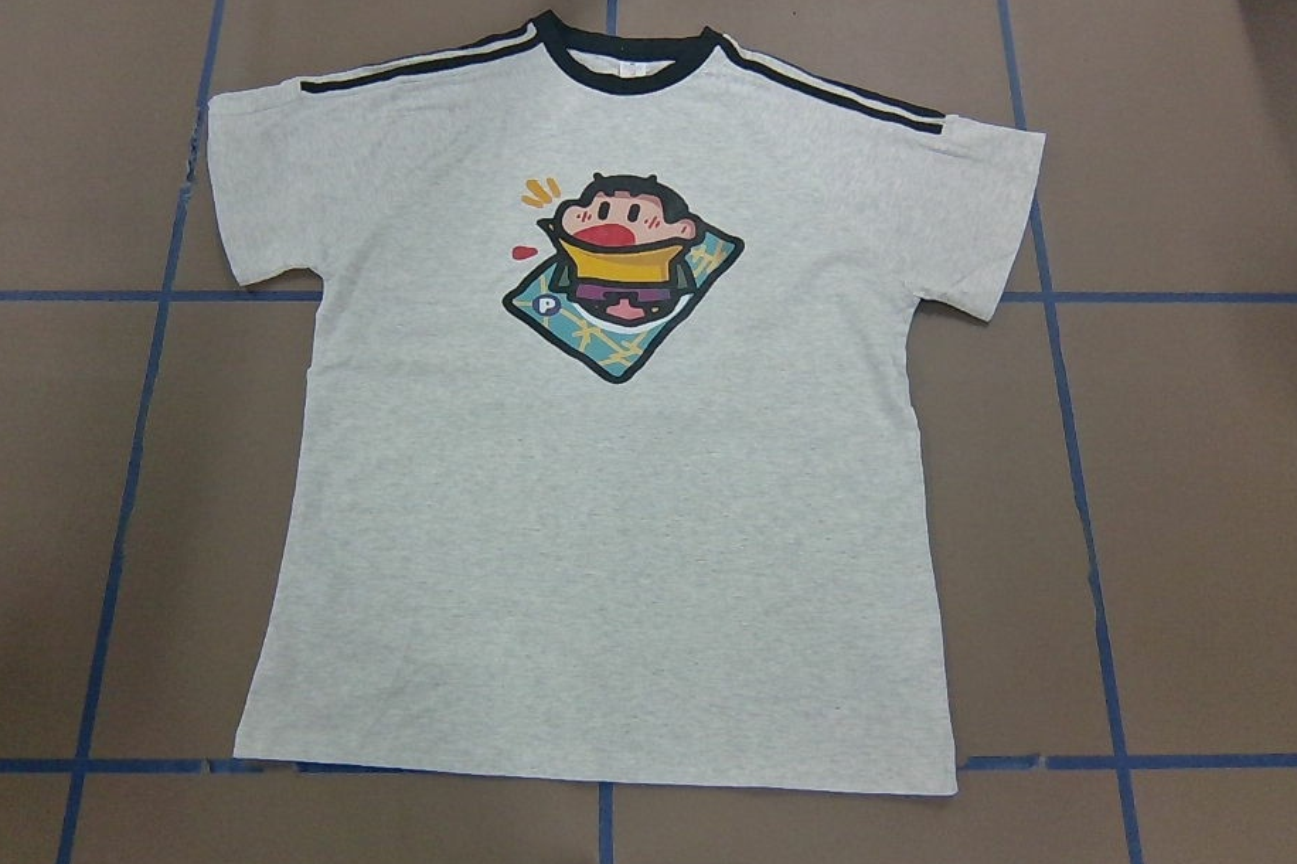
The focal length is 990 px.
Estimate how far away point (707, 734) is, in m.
0.761
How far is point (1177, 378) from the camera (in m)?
0.877
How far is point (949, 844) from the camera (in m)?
0.737
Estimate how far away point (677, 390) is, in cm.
85.9
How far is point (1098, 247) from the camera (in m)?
0.926
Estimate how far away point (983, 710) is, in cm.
77.8
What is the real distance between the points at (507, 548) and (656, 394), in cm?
18.2
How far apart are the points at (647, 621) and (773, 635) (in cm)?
10.1
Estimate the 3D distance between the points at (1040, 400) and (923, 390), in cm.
10.1
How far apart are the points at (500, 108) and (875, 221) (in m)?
0.378
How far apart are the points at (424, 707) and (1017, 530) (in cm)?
50.3
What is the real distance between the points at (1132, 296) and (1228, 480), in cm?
18.2
